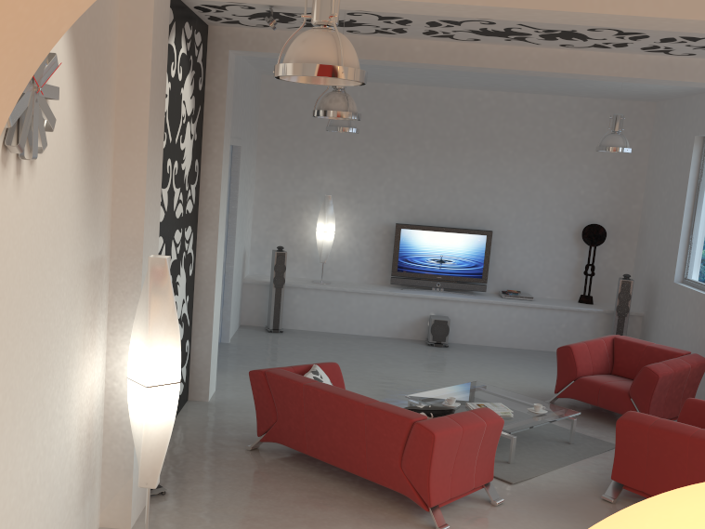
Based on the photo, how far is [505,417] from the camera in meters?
7.22

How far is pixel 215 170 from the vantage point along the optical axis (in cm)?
758

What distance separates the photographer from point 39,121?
3465 mm

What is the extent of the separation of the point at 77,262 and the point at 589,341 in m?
6.09

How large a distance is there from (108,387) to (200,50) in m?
3.39

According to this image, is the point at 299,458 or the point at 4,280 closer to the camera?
the point at 4,280

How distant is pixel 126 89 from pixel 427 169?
751 cm

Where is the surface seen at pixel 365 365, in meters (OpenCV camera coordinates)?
(0.15, 1.21, 9.82)

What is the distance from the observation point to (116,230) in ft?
15.9

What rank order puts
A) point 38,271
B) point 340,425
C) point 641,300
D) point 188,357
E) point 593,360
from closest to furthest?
point 38,271
point 340,425
point 188,357
point 593,360
point 641,300

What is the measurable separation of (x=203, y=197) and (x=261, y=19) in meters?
1.72

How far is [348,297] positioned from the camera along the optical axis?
11.5m

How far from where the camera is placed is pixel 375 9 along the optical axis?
5012mm

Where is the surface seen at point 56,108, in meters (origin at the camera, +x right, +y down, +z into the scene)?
(-1.39, -0.73, 3.81)

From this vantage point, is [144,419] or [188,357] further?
[188,357]

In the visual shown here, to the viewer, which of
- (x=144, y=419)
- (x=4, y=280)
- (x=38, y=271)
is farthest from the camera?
(x=144, y=419)

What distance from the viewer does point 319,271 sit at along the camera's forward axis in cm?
1204

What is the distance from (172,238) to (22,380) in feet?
9.95

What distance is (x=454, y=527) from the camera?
5.59 m

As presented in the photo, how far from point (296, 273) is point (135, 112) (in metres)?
7.37

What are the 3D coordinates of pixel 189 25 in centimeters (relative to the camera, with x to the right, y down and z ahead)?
(-131, -192, 660)

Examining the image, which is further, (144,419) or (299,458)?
(299,458)

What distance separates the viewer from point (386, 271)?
1204 cm
